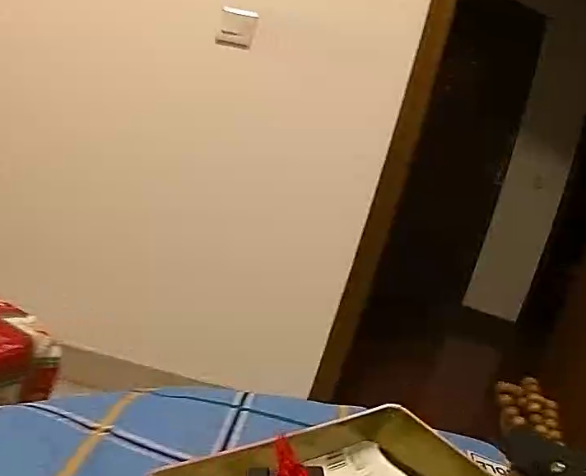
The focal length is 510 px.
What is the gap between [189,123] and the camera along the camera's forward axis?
1.24 metres

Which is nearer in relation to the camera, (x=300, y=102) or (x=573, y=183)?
(x=300, y=102)

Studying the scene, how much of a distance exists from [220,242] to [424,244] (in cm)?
190.6

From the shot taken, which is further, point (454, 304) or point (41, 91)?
point (454, 304)

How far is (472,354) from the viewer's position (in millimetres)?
2647

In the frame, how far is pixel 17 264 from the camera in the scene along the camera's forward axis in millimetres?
1292

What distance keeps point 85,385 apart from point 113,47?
953 millimetres

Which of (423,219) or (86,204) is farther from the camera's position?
(423,219)

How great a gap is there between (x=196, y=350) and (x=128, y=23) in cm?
91.2

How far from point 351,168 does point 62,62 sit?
0.80 m

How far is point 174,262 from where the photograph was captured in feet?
4.31

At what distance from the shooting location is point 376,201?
1.30m

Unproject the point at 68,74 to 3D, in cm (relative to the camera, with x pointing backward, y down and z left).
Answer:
(-119.3, -45.6, 57.0)

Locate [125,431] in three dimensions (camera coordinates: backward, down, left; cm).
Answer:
(-29.6, 12.1, 10.9)

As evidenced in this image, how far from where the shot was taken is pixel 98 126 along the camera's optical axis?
1.23 metres

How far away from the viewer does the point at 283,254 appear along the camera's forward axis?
132.2cm

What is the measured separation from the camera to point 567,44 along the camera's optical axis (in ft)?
8.89

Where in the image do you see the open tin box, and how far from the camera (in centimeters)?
(427, 460), 32.1 centimeters

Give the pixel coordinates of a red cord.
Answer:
[289,473]
